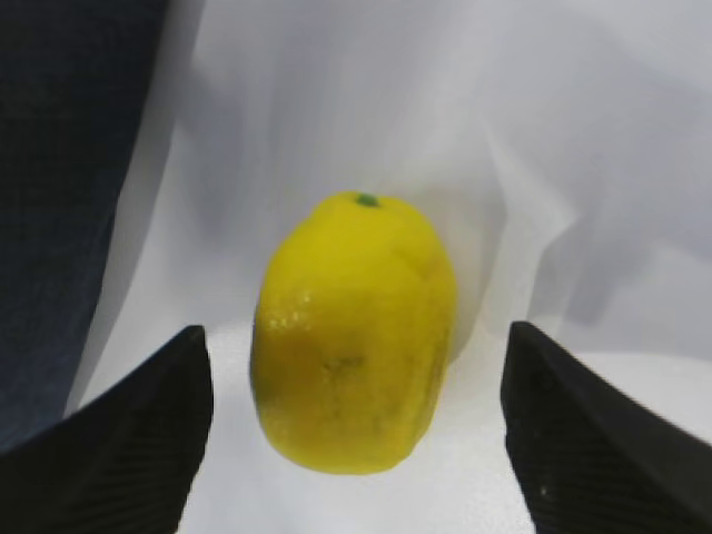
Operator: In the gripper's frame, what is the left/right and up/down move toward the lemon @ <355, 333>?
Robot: Aiming the tool tip at the lemon @ <355, 333> without moving forward requires 0 mm right and 13 mm up.
